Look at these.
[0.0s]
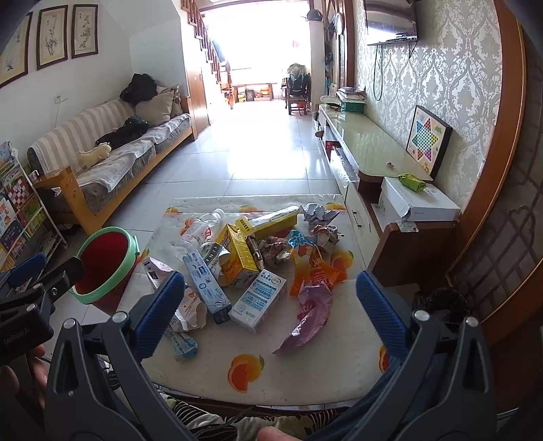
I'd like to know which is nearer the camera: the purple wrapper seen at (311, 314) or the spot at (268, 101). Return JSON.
{"result": "purple wrapper seen at (311, 314)"}

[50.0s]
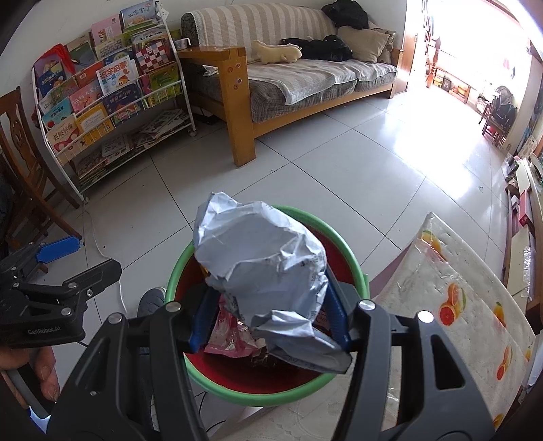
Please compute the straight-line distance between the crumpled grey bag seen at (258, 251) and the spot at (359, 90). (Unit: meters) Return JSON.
{"result_m": 1.60}

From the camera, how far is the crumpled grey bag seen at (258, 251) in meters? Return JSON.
{"result_m": 0.09}

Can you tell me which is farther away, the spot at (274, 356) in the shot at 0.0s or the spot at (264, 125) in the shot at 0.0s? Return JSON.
{"result": "spot at (264, 125) in the shot at 0.0s"}

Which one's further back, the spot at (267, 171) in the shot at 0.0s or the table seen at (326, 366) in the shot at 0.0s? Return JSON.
{"result": "spot at (267, 171) in the shot at 0.0s"}

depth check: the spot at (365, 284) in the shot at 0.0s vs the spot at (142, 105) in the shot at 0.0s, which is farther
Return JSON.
{"result": "spot at (142, 105) in the shot at 0.0s"}

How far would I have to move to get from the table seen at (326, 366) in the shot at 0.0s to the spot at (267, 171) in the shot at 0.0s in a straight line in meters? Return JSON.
{"result_m": 1.53}

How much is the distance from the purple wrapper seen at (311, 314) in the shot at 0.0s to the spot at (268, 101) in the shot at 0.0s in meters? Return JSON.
{"result_m": 4.84}

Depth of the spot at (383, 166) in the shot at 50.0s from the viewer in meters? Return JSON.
{"result_m": 1.04}

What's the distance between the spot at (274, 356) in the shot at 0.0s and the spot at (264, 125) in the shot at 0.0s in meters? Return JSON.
{"result_m": 2.86}

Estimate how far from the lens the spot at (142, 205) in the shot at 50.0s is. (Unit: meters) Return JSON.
{"result_m": 0.92}

